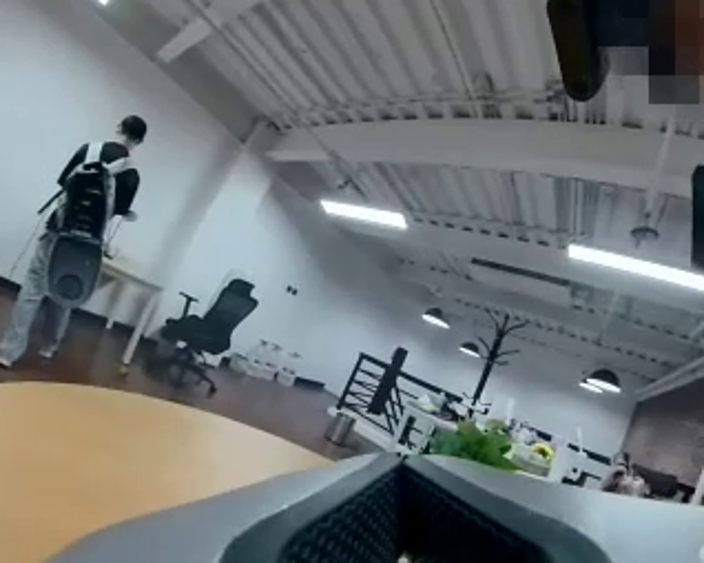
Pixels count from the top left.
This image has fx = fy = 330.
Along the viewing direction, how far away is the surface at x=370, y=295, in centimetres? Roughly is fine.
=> The depth is 623 centimetres.
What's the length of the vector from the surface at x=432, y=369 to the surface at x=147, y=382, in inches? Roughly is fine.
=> Estimated: 154 inches.
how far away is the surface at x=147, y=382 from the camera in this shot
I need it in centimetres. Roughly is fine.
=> I'd say 268 centimetres.
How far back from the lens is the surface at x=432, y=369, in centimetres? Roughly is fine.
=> 504 centimetres from the camera.
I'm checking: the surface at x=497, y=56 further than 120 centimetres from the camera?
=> Yes
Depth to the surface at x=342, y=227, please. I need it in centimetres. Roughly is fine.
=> 593 centimetres or so.
